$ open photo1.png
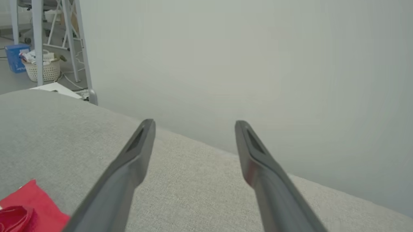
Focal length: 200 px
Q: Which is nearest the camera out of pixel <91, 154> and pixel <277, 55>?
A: Pixel <91, 154>.
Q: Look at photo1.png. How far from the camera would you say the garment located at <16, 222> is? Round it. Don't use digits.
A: Twenty-one centimetres.
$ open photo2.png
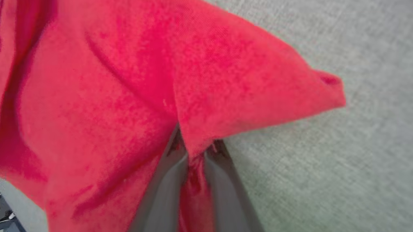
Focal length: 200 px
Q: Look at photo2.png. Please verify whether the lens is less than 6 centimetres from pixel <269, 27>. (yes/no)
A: No.
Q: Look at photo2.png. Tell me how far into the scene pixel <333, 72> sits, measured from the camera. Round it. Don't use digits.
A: Nine centimetres.
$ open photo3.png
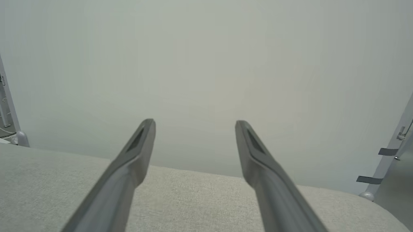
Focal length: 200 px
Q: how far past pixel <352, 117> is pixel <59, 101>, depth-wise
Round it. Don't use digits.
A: Ten centimetres.
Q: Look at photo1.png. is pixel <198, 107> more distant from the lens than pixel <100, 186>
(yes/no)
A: Yes.
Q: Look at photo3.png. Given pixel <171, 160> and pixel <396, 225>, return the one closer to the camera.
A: Pixel <396, 225>.
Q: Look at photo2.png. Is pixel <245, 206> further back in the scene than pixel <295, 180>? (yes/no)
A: No.
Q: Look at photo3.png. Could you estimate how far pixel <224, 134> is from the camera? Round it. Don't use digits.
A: Fifty-eight centimetres.
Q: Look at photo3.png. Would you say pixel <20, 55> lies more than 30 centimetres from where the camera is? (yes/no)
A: Yes.
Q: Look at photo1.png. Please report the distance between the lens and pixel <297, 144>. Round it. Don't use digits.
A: Fifty-eight centimetres.
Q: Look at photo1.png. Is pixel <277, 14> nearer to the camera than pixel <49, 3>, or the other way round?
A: Pixel <277, 14>.
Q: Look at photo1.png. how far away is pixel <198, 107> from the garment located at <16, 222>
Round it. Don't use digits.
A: Fifty-one centimetres.
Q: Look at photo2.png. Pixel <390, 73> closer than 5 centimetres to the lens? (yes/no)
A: No.
